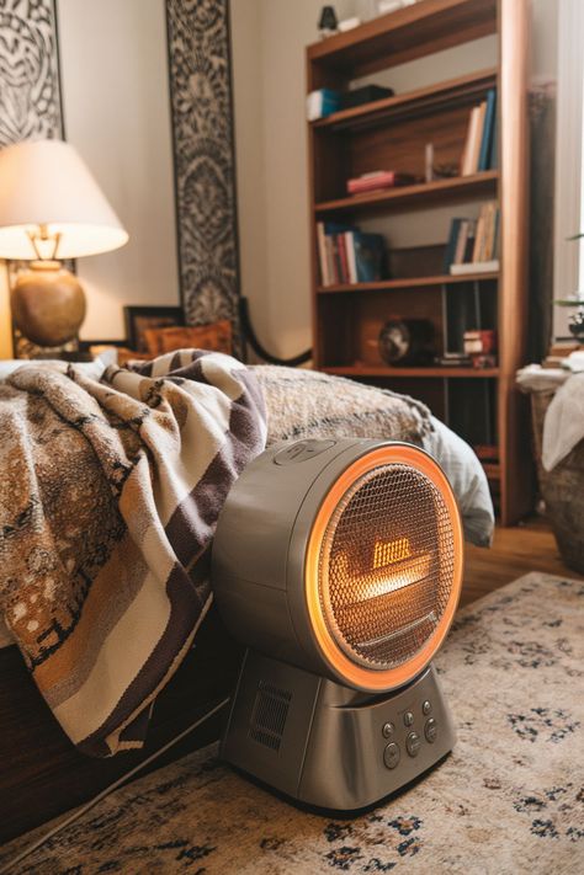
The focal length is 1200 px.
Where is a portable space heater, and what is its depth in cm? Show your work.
Location: (339, 615)
Opposite edges: (335, 807), (343, 442)
Size in the image = √((343 − 335)² + (807 − 442)²) = 365 px
Real size ≈ 36.2 cm
Depth = focal length × real size / size in the image = 1200 × 36.2 / 365 = 119.0 cm
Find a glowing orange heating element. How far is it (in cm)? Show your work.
Location: (385, 567)
Opposite edges: (367, 688), (399, 444)
Size in the image = √((399 − 367)² + (688 − 444)²) = 246 px
Real size ≈ 24.3 cm
Depth = focal length × real size / size in the image = 1200 × 24.3 / 246 = 118.5 cm
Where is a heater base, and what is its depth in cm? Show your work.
Location: (334, 734)
Opposite edges: (228, 724), (452, 743)
Size in the image = √((452 − 228)² + (743 − 724)²) = 225 px
Real size ≈ 22.6 cm
Depth = focal length × real size / size in the image = 1200 × 22.6 / 225 = 120.5 cm
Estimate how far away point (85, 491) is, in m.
1.201
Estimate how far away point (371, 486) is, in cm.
117.5
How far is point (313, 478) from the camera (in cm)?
115.4
